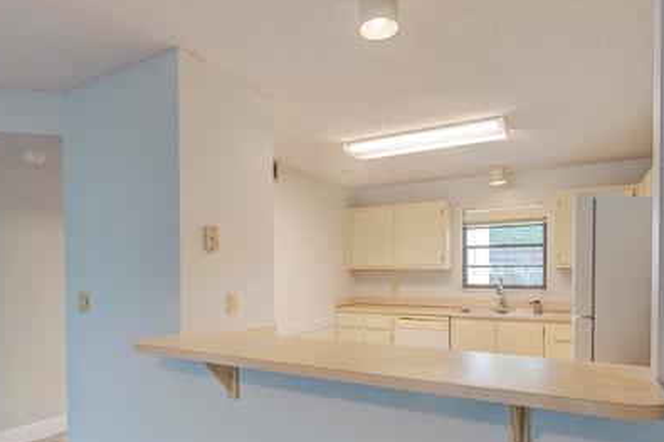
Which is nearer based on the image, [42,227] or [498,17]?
[498,17]

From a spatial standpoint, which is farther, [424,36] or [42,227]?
[42,227]

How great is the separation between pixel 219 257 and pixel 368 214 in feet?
10.4

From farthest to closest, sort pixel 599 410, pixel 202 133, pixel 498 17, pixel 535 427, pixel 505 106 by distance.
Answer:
1. pixel 505 106
2. pixel 202 133
3. pixel 498 17
4. pixel 535 427
5. pixel 599 410

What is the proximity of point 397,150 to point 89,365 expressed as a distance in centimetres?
266

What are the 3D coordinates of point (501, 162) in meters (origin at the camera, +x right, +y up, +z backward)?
(1.64, 0.54, -4.39)

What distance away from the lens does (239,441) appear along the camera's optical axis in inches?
73.8

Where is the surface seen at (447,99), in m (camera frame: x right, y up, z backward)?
(0.70, 0.71, -2.78)

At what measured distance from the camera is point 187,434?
203cm

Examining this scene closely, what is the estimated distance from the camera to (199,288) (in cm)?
219

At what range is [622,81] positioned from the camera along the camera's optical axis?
2.55 meters

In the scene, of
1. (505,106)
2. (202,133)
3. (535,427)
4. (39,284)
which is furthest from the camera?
(39,284)

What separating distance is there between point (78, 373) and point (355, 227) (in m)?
3.48

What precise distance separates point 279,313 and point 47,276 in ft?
6.49

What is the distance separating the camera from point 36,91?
8.88 feet

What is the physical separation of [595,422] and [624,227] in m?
1.14

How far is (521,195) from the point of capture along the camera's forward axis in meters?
4.81

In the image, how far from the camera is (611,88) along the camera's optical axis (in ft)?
8.67

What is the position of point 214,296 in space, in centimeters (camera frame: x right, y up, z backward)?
(-62, -41, -229)

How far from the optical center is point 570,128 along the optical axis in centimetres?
336

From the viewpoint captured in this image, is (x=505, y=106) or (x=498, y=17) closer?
(x=498, y=17)

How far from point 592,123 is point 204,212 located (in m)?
2.76

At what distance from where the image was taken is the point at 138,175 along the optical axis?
7.55ft
